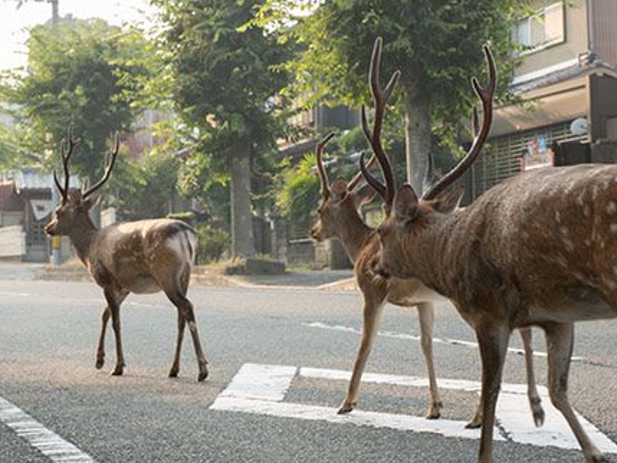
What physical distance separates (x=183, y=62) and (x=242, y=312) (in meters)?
16.9

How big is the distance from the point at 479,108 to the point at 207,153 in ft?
28.4

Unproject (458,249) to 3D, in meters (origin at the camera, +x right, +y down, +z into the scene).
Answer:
(0.60, 0.07, 5.03)

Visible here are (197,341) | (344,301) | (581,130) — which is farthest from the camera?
(581,130)

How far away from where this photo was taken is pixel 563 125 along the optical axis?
102 ft

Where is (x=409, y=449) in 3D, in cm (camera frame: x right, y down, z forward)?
(45, 96, 561)

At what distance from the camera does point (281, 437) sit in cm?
603

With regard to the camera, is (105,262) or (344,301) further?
(344,301)

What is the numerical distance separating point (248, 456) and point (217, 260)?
28.8 meters

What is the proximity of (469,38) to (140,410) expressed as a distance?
17108mm

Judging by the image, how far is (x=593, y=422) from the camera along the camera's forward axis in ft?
20.2

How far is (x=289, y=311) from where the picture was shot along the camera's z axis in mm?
15254

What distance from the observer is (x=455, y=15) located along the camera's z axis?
75.3ft

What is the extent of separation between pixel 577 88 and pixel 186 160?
11.0 meters

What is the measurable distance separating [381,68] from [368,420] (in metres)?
18.1

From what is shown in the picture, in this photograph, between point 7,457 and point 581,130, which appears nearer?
point 7,457

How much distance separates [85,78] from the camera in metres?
38.2

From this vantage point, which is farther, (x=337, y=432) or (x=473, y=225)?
(x=337, y=432)

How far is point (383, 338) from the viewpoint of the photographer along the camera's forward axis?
10.8 metres

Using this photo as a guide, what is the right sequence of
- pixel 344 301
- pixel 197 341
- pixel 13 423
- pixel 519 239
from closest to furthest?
1. pixel 519 239
2. pixel 13 423
3. pixel 197 341
4. pixel 344 301

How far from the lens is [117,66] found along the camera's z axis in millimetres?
37833

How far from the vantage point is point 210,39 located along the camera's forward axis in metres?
30.8

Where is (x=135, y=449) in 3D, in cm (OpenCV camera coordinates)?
(-78, 99, 582)
